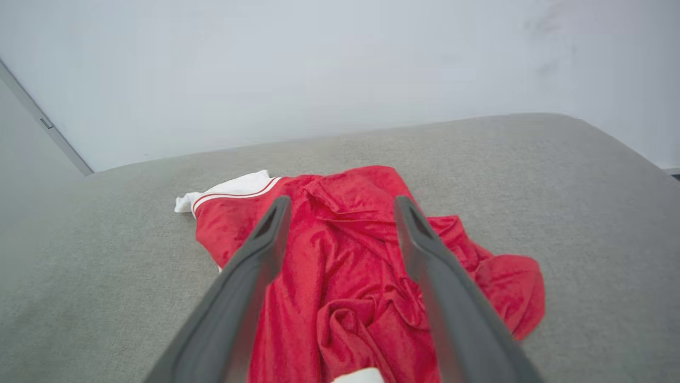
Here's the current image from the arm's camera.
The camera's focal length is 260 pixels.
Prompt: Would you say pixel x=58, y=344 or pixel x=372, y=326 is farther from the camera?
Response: That would be pixel x=58, y=344.

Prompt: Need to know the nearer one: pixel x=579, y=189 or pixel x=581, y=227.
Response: Pixel x=581, y=227.

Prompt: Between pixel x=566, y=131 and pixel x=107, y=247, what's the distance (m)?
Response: 0.672 meters or so.

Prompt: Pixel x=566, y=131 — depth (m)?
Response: I'd estimate 0.377 meters.

